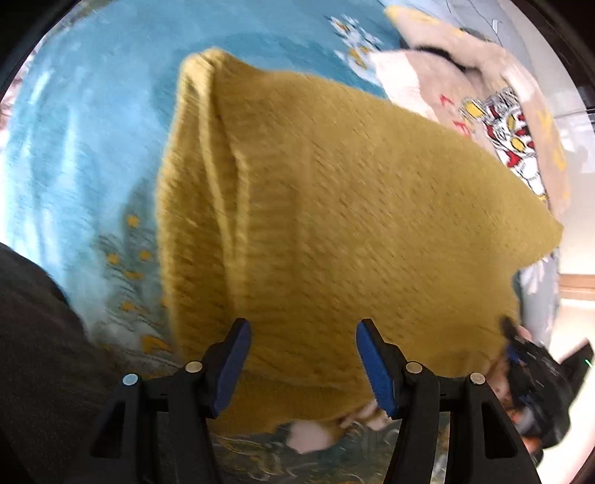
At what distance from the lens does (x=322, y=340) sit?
0.127 meters

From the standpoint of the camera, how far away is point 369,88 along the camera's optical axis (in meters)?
0.188

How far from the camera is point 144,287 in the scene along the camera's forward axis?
0.395 feet

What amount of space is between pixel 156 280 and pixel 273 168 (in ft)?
0.328

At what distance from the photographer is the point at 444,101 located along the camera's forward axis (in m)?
0.185

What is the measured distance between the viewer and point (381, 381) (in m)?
0.072

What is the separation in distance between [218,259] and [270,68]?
176 mm

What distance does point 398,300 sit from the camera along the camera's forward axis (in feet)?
0.455

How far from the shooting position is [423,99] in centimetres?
18.4

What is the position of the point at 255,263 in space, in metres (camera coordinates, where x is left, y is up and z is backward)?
(0.024, -0.002, -0.117)

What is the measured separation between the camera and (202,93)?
0.345 feet

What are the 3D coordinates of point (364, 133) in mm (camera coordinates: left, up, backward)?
(-44, 87, -134)

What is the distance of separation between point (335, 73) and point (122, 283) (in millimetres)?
264

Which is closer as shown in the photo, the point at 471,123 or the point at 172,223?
the point at 172,223

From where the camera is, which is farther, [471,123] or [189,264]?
[471,123]

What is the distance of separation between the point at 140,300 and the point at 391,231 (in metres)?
0.169

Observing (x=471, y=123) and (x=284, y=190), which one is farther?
(x=471, y=123)

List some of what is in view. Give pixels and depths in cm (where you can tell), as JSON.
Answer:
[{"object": "sweater", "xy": [334, 208], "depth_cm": 12.7}, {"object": "bedcover", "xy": [86, 148]}]
